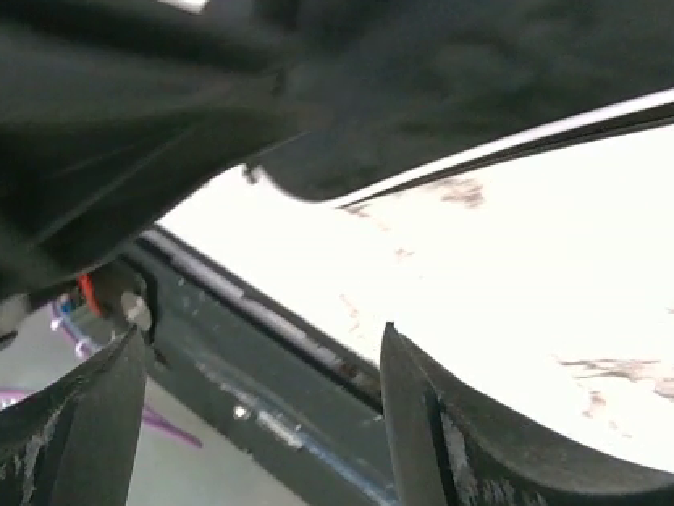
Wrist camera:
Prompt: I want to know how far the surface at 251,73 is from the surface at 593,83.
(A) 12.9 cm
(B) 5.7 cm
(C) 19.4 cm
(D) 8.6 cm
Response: D

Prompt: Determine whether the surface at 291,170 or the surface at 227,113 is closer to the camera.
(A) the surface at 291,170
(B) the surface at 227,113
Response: B

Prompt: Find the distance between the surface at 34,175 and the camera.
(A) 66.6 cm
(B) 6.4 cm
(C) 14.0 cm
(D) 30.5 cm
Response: C

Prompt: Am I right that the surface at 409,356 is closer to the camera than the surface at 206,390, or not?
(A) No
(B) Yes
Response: B

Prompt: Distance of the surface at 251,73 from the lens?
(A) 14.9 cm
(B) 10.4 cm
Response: A

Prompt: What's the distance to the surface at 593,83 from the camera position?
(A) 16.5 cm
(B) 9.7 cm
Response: A

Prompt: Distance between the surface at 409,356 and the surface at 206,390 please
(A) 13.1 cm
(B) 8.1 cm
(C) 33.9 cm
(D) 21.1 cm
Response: C

